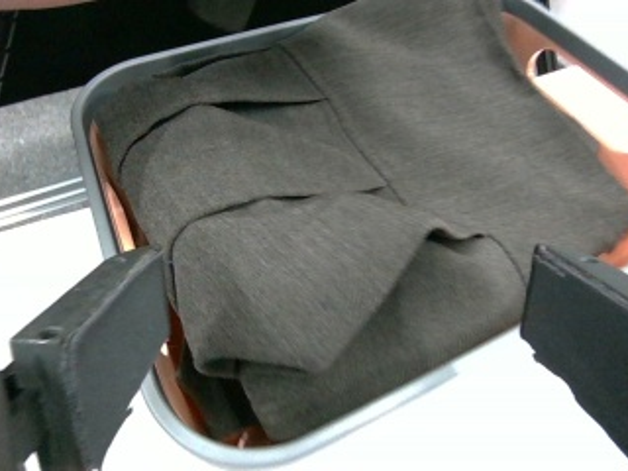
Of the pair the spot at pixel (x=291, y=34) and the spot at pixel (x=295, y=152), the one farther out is the spot at pixel (x=291, y=34).
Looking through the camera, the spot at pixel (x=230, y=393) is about 5.4 inches away.
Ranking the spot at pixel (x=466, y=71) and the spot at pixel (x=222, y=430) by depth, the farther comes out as the spot at pixel (x=466, y=71).
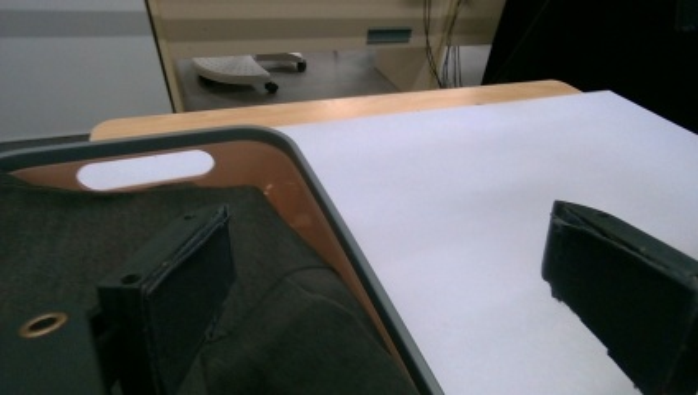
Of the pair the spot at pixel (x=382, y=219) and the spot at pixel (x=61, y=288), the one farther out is the spot at pixel (x=382, y=219).
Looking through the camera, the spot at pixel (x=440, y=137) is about 17.8 inches away.
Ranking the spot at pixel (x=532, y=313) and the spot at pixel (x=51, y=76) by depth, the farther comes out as the spot at pixel (x=51, y=76).
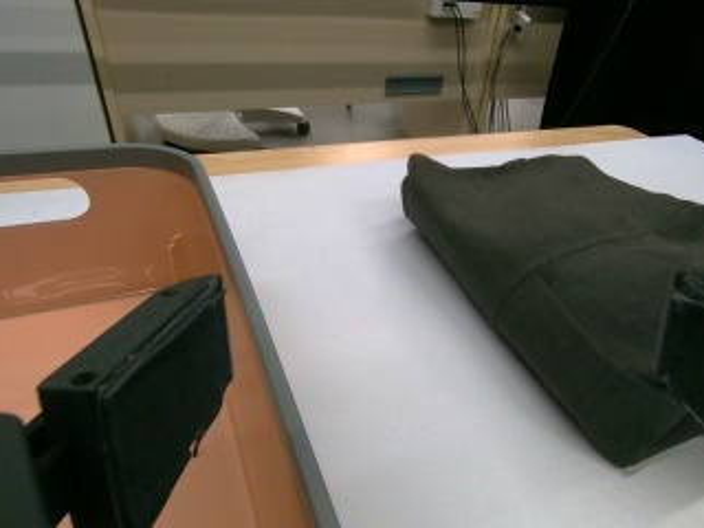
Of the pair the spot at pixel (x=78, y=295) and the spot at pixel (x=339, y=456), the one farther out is the spot at pixel (x=78, y=295).
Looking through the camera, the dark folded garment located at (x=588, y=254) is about 9.8 inches away.
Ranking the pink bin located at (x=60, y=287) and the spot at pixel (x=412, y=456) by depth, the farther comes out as the pink bin located at (x=60, y=287).
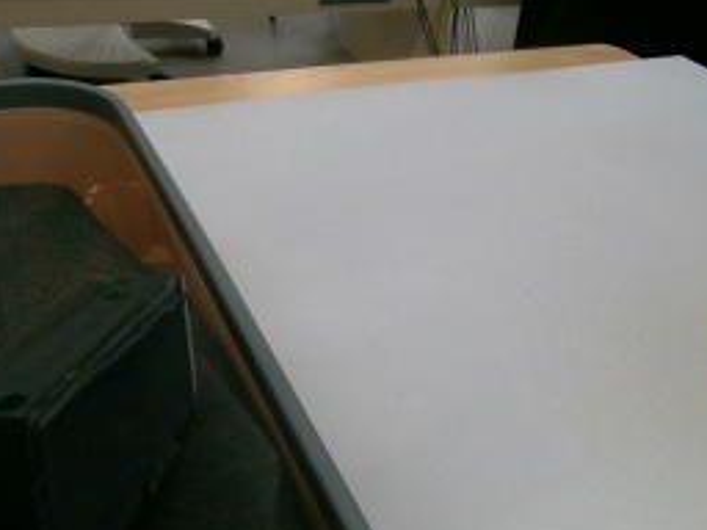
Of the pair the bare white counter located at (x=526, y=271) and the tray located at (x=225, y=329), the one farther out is the bare white counter.
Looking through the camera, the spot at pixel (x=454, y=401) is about 10.1 inches away.
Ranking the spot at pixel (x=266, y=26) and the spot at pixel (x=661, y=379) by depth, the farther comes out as the spot at pixel (x=266, y=26).
